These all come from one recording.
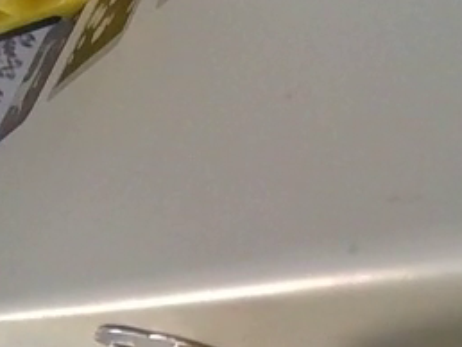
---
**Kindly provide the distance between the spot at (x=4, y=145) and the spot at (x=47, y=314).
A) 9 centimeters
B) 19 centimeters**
A

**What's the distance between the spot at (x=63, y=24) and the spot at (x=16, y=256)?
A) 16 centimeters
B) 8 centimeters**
B

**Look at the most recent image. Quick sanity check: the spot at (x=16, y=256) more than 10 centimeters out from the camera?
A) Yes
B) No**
A

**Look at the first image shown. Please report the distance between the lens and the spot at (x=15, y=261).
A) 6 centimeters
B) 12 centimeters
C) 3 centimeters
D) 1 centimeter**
B

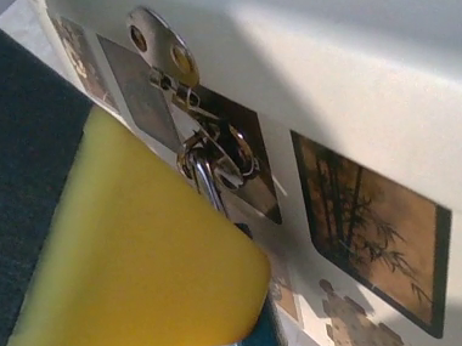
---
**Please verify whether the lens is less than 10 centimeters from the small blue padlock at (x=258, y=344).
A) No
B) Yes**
B

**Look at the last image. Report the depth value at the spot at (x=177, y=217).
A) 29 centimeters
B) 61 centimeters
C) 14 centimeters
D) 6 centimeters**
D

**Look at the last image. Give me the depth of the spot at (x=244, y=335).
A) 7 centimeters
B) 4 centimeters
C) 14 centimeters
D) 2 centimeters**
A

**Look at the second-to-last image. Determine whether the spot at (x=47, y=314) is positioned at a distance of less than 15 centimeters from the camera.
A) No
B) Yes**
B

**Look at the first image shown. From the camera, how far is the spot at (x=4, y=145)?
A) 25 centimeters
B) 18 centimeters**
B

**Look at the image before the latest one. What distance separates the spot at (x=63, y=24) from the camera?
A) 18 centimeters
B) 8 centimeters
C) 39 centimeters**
A

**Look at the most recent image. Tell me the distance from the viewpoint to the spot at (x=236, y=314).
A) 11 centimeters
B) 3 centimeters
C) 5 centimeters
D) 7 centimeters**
D

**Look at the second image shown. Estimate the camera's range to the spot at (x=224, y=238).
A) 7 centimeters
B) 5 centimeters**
A

